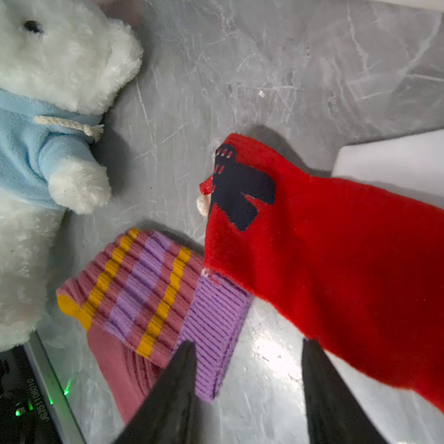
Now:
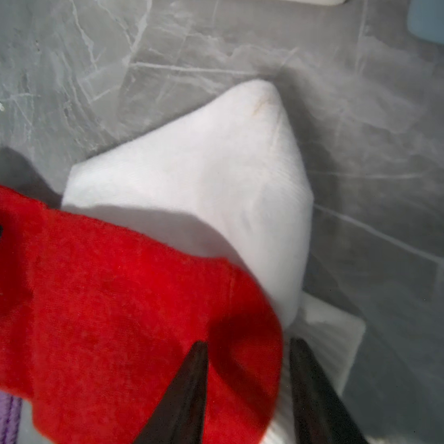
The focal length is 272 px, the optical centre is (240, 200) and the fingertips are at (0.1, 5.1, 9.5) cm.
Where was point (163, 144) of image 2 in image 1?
out of view
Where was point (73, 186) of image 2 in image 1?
[347, 163]
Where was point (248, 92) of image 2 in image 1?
out of view
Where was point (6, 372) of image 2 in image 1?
[277, 290]
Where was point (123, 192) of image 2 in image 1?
[402, 174]
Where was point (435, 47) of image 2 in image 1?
out of view
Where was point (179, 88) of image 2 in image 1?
out of view
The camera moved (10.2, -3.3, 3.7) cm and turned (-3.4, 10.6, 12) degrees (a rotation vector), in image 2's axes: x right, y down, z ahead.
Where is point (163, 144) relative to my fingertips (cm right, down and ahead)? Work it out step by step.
In image 1: out of view, so can't triangulate
Depth by eye ~ 10.8 cm
Right of the camera = (x - centre x) * depth / focal length = (163 - 240) * 10.8 / 272 = -3.1 cm
Down from the camera = (y - centre y) * depth / focal length = (144 - 200) * 10.8 / 272 = -2.2 cm
From the fingertips = (right, down, depth) - fingertips = (-3.1, -2.2, 10.8) - (0.1, 5.1, 9.5) = (-3.2, -7.3, 1.3) cm
Between the fingers? no
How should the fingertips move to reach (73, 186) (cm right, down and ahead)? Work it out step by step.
In image 1: (347, 163)
Lens distortion: small
Corrected for the turn = (347, 163) rotated by (3.4, -10.6, -12) degrees = (282, 133)
Disparity in x = 282 - 73 = 209 px
Pixels from centre = 282 - 240 = 42 px
Depth = (focal length * move right - pixels from centre * move ahead) / disparity = (272 * 10.2 - 42 * 3.7) / 209 = (2774.4 - 155.4) / 209 = 2619 / 209 = 12.5 cm
Right of the camera = (x - centre x) * depth / focal length = (73 - 240) * 12.5 / 272 = -7.7 cm
Down from the camera = (y - centre y) * depth / focal length = (186 - 200) * 12.5 / 272 = -0.6 cm
From the fingertips = (right, down, depth) - fingertips = (-7.7, -0.6, 12.5) - (0.1, 5.1, 9.5) = (-7.8, -5.7, 3.0) cm
Between the fingers? no
